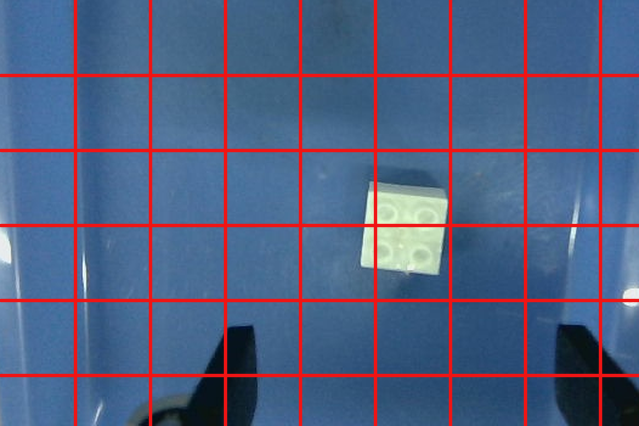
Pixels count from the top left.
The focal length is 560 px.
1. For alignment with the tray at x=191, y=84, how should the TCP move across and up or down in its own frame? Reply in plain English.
Slide 10 cm left and 7 cm up.
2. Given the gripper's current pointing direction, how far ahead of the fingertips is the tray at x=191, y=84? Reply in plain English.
Something like 12 cm.
